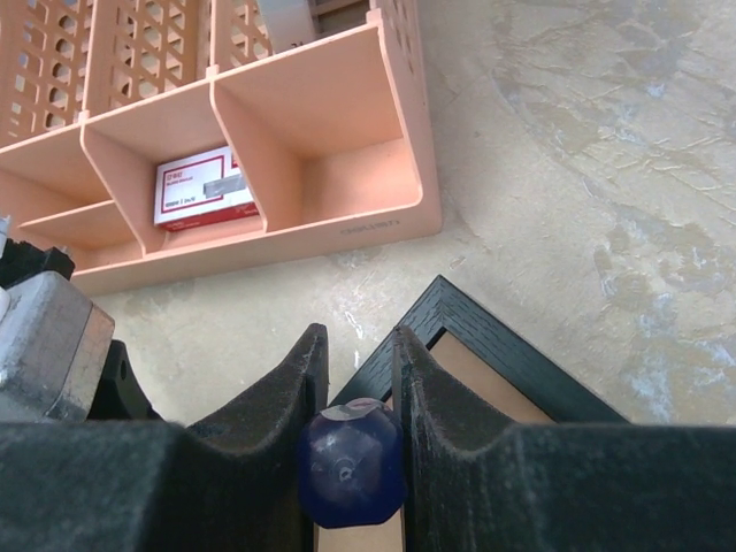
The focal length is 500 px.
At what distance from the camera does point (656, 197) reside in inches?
9.17

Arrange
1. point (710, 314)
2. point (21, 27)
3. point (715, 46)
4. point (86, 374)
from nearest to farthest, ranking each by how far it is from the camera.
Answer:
1. point (86, 374)
2. point (710, 314)
3. point (715, 46)
4. point (21, 27)

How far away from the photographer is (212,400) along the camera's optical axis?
0.291 m

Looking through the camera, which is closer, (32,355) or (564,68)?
(32,355)

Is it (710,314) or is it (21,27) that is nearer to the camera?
(710,314)

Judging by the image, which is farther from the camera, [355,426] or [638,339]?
[638,339]

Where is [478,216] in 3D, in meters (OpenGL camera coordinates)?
(0.058, 0.031, -0.261)

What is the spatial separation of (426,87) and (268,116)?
93 millimetres

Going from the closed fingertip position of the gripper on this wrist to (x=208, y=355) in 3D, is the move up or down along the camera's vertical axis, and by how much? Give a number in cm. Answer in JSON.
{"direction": "down", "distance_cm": 3.0}

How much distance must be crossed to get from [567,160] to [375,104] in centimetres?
10.1

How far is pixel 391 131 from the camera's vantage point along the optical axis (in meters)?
0.278

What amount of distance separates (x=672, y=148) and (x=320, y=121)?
0.172 metres

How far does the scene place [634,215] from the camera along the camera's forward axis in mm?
234

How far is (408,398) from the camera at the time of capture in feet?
0.343

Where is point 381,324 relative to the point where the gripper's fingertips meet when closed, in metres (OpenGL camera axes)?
(0.009, -0.008, -0.116)

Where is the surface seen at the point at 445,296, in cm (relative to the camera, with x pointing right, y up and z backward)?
(3.6, -0.9, -23.1)

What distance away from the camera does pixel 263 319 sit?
0.291 m

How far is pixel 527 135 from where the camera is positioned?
263 millimetres

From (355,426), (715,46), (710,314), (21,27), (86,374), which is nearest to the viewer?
(355,426)

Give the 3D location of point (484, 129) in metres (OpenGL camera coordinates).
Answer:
(0.063, 0.079, -0.272)

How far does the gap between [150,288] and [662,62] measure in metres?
0.322

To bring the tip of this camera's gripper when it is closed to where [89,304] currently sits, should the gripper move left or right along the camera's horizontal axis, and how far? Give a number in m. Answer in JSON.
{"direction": "left", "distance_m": 0.075}

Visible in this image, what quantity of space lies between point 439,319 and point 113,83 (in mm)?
220

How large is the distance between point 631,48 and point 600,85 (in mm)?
24

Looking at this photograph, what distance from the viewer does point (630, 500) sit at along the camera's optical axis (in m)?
0.031

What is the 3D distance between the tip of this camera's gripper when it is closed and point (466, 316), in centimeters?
9.0

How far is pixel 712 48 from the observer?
24.1 cm
